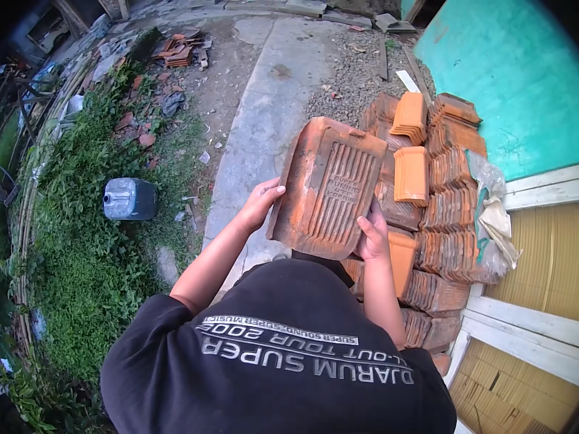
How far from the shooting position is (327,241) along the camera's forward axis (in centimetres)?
47.9

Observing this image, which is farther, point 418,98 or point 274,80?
point 274,80

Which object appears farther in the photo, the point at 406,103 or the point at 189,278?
the point at 406,103

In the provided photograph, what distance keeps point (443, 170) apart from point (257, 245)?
1.245m

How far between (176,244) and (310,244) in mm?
1348

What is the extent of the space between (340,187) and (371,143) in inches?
4.74

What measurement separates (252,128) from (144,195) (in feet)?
3.060

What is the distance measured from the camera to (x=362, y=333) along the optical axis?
0.873ft

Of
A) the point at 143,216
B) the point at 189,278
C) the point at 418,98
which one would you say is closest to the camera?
the point at 189,278

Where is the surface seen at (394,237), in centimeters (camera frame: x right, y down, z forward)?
(49.3, 8.9, 95.6)

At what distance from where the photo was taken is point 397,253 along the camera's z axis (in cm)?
94.7

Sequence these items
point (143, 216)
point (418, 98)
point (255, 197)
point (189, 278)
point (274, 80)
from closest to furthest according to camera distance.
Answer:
point (189, 278), point (255, 197), point (418, 98), point (143, 216), point (274, 80)

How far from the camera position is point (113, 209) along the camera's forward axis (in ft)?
3.626

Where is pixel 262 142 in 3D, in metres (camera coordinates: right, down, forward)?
(-0.200, -0.566, 1.612)

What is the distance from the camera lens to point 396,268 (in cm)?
94.1

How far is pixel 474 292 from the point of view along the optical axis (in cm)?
80.5

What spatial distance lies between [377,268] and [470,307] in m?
0.890

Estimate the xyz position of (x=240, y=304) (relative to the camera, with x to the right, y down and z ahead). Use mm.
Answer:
(-68, 119, 283)

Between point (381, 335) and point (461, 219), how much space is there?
31.74 inches

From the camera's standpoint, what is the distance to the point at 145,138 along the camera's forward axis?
1.518 meters

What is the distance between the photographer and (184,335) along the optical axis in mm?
212

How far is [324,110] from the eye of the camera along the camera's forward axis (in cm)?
159.0

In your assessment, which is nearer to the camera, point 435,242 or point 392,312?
point 392,312
